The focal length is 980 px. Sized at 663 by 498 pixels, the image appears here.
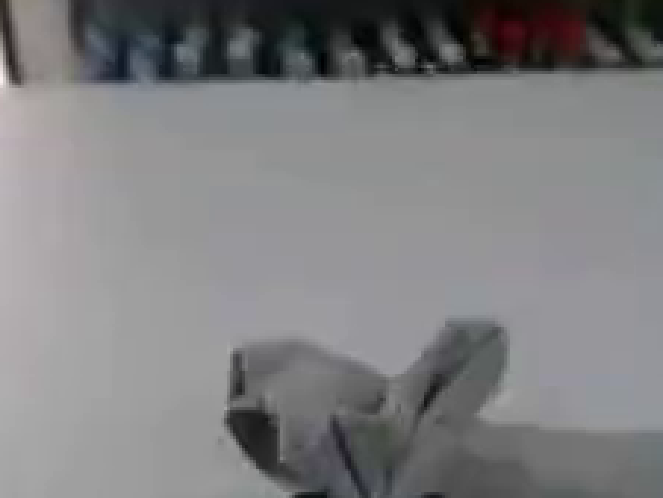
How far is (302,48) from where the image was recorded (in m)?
1.41

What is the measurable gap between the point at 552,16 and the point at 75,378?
121.1cm

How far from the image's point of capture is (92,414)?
306 millimetres

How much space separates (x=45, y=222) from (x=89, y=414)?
144 millimetres

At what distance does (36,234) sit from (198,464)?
17.3 centimetres

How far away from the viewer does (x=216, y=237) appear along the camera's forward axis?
0.41 meters

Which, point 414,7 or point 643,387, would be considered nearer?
point 643,387

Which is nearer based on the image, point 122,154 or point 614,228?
point 614,228

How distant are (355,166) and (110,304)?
0.528 feet

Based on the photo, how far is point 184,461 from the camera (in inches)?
11.28

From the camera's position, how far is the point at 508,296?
1.212ft

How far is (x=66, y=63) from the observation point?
4.536ft

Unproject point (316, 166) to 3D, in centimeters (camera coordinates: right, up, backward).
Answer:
(-0.8, 4.0, -48.0)

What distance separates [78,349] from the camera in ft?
1.11

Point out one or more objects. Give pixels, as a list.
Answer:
- cloth (363, 408)

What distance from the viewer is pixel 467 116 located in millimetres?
535

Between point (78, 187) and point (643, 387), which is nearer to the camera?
point (643, 387)

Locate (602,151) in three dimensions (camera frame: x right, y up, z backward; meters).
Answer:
(0.136, 0.049, -0.493)
